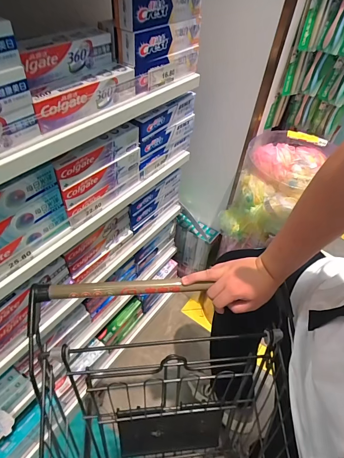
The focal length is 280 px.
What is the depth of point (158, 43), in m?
0.59
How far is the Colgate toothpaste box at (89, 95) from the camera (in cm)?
51.7
